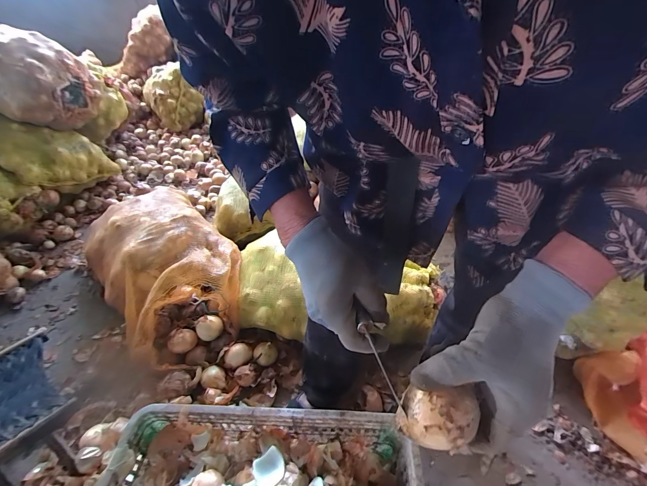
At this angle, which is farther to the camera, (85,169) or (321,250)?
(85,169)

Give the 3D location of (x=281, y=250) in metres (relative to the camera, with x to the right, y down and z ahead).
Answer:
(-0.137, 0.024, 1.037)

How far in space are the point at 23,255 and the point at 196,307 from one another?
75.4 cm

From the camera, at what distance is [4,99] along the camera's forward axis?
1.257m

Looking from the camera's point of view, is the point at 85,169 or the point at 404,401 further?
the point at 85,169

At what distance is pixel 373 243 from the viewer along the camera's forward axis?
42.7cm

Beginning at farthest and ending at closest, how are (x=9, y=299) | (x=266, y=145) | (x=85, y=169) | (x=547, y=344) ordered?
(x=85, y=169) → (x=9, y=299) → (x=266, y=145) → (x=547, y=344)

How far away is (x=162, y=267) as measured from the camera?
3.204ft

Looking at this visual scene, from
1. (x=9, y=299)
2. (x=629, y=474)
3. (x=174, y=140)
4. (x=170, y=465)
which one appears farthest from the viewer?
(x=174, y=140)

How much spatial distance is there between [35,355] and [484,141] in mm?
896

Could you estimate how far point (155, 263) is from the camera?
3.171 feet

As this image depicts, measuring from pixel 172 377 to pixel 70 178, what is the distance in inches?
41.83

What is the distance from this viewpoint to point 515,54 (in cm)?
13.2

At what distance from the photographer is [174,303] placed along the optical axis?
0.955 m

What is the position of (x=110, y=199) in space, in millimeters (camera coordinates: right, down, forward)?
(-1018, -209, 1529)

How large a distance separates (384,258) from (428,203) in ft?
0.329

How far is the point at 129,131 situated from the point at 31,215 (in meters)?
1.089

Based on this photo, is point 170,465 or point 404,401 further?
point 170,465

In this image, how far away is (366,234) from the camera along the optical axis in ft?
1.385

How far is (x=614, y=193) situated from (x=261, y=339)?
93.1cm

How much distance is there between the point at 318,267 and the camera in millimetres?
307

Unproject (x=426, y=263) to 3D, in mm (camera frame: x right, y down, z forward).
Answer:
(135, 26, 418)

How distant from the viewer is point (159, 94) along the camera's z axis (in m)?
2.083
